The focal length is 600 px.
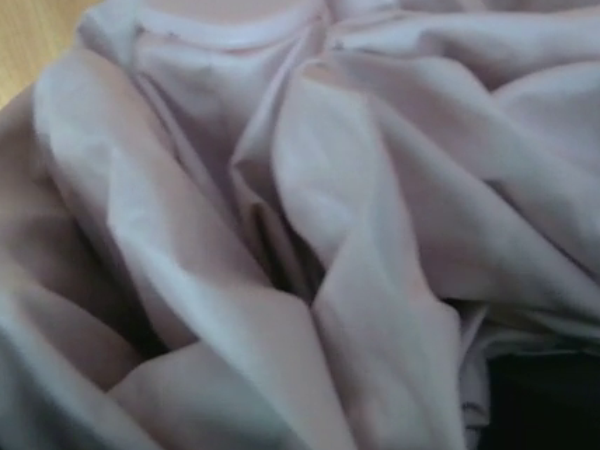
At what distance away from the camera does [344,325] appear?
0.220 feet

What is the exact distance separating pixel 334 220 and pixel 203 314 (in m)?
0.019

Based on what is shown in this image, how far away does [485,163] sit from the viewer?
0.079 meters

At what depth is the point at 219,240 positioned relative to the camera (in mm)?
72

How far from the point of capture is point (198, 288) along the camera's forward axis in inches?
2.56

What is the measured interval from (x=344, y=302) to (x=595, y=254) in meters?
0.036

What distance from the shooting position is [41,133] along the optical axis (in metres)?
0.078

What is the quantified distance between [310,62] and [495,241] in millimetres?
33

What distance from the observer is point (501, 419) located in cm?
6.7

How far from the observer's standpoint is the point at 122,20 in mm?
83

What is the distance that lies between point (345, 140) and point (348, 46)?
17 mm

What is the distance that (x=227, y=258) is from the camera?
0.235ft

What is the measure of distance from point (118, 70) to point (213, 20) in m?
0.015

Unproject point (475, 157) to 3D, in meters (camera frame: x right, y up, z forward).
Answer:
(0.023, 0.009, 0.079)

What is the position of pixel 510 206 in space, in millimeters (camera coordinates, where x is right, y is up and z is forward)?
(28, 3, 80)

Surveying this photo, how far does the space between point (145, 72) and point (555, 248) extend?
0.060 m

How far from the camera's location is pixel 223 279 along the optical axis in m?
0.068

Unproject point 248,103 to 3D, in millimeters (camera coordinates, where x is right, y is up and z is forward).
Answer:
(-7, 16, 80)
